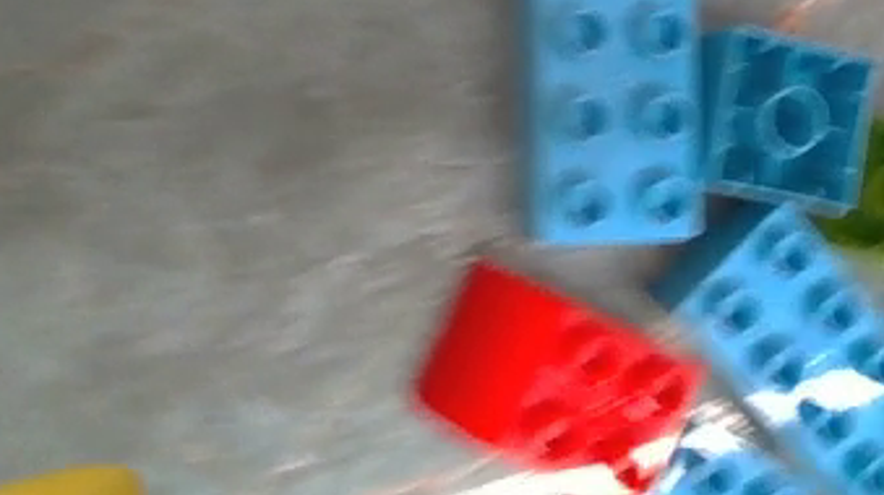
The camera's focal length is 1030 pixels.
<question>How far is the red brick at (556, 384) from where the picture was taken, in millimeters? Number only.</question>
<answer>194</answer>
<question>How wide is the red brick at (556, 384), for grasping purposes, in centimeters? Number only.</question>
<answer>3.2</answer>
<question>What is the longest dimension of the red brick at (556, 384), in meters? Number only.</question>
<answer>0.051</answer>
